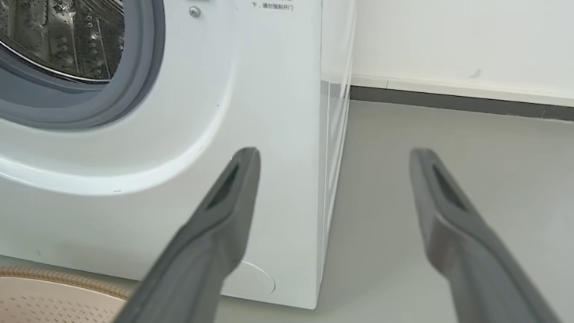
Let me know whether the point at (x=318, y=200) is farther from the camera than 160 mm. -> Yes.
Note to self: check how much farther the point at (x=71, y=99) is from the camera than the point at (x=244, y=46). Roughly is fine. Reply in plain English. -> The offset in depth of the point at (x=71, y=99) relative to the point at (x=244, y=46) is 148 mm.
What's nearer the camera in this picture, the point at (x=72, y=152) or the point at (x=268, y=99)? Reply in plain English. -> Looking at the point at (x=72, y=152) and the point at (x=268, y=99), the camera sits closer to the point at (x=268, y=99).
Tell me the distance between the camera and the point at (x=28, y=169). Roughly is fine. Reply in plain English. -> The depth of the point at (x=28, y=169) is 489 mm.
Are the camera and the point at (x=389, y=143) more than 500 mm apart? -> Yes.
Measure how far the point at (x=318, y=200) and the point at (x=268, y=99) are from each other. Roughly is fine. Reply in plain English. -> The 3D distance between the point at (x=318, y=200) and the point at (x=268, y=99) comes to 132 mm.
